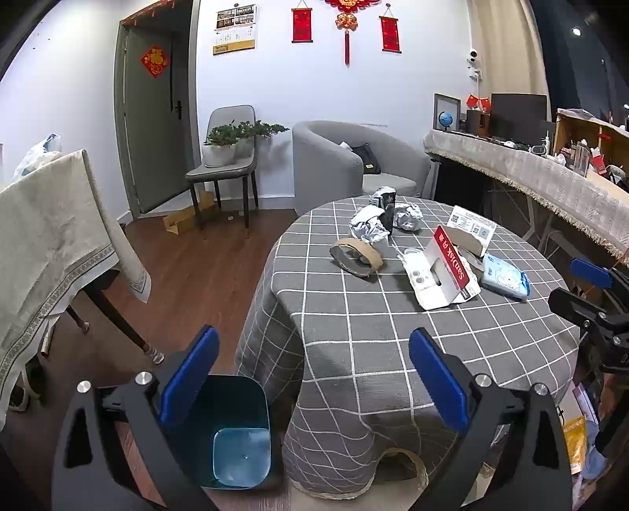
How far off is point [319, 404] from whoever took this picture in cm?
approx. 19.2 centimetres
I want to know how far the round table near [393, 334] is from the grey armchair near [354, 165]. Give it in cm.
approx. 84.5 centimetres
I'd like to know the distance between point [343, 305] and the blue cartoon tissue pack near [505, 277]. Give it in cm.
approx. 21.4 centimetres
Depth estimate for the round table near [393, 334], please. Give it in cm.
approx. 19.6 centimetres
